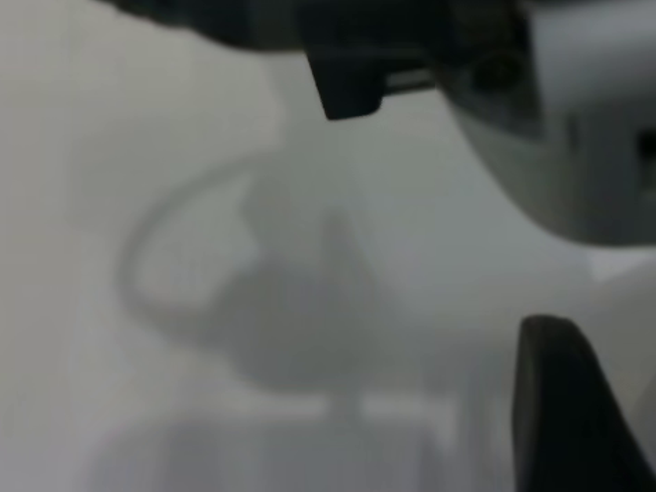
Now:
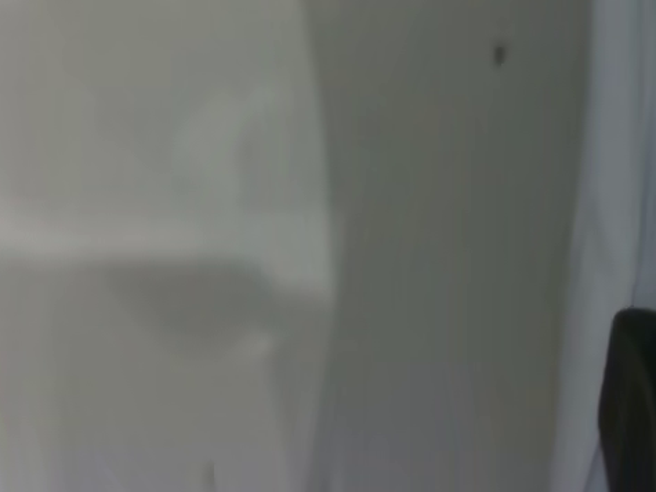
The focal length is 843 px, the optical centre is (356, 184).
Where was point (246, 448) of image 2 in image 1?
out of view
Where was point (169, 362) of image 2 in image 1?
out of view
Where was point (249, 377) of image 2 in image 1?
out of view
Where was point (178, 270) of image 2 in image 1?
out of view
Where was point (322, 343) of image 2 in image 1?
out of view
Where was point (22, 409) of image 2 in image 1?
out of view
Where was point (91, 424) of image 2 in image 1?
out of view
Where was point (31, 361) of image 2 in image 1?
out of view
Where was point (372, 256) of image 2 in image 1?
out of view
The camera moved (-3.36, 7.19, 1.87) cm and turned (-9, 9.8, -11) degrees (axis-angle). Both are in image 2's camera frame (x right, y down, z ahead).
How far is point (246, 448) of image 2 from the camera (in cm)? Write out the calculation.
Same point in image 1: out of view, so can't triangulate
Depth by eye ≈ 21.3 cm
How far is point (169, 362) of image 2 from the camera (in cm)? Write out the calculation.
Same point in image 1: out of view, so can't triangulate
Depth by eye ≈ 21.0 cm
